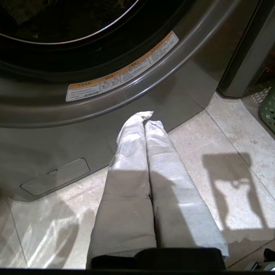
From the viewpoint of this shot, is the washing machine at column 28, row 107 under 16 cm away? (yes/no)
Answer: no
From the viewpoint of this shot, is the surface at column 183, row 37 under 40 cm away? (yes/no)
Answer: no
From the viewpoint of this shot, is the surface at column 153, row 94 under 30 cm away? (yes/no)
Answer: no
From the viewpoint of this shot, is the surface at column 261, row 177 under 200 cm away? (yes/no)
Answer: yes
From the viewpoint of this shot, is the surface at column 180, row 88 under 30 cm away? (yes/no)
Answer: no
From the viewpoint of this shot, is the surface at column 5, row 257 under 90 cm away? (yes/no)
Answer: yes
